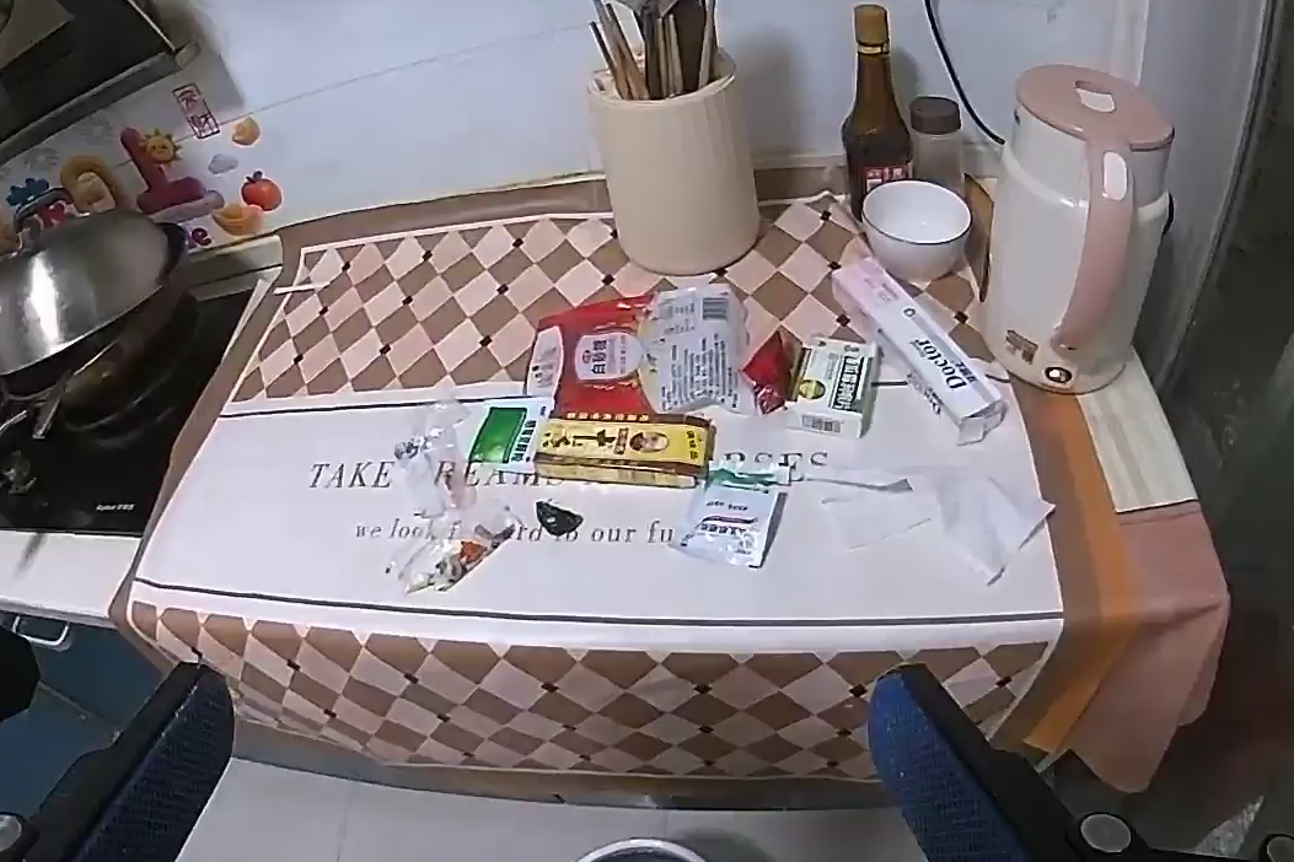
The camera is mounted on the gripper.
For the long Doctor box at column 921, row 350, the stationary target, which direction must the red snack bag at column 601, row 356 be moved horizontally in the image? Right
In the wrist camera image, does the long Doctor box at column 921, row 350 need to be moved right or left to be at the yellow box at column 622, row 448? Left
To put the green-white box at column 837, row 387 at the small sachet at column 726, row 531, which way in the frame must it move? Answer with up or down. Down
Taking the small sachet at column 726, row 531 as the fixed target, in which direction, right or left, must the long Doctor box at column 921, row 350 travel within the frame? Left
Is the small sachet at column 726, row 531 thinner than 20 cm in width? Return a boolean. True
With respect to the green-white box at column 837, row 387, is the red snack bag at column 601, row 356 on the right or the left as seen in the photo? Left
